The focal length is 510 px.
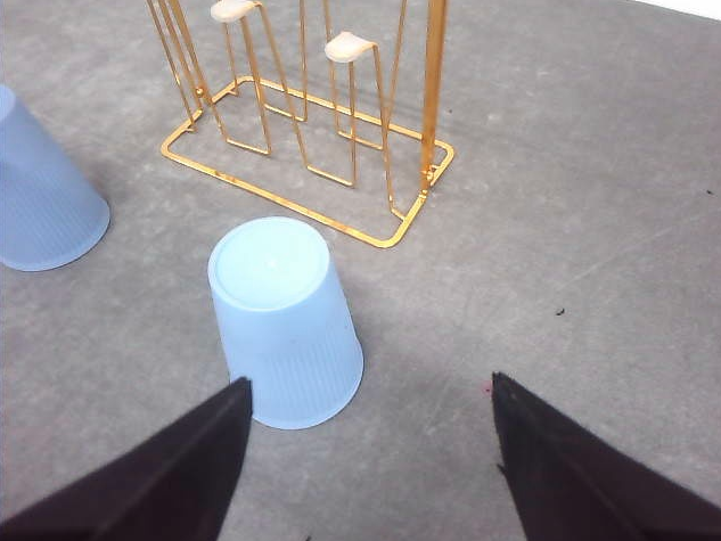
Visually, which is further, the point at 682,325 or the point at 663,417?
the point at 682,325

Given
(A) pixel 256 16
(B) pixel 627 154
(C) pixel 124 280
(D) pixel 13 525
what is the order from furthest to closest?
(A) pixel 256 16, (B) pixel 627 154, (C) pixel 124 280, (D) pixel 13 525

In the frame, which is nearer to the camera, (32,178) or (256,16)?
(32,178)

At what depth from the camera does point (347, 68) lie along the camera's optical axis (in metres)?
0.520

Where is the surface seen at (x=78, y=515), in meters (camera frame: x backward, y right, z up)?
(-0.071, -0.038, -0.033)

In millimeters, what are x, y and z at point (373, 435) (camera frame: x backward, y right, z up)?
(-300, 7, -96)

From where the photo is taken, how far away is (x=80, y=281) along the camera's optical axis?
14.61 inches

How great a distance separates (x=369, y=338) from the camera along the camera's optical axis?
13.28 inches

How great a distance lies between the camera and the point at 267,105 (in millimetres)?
483

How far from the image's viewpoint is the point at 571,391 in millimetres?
313

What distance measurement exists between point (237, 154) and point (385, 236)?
6.17 inches

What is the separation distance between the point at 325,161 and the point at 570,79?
0.261 m

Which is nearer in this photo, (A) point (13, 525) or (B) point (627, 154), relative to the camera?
(A) point (13, 525)

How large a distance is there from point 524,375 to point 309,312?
15.6cm

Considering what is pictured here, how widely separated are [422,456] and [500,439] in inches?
7.37

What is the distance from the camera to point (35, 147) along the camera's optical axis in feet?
1.095

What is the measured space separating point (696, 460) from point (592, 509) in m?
0.267

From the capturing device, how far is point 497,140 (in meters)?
0.451

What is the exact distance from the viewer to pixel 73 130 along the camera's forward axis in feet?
1.547

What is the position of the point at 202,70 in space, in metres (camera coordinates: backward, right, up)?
(-0.525, -0.159, 0.202)

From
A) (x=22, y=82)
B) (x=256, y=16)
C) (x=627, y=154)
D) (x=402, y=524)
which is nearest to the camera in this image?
(x=402, y=524)

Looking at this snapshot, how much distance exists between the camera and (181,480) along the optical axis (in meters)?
0.087

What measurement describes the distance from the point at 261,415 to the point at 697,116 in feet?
1.504
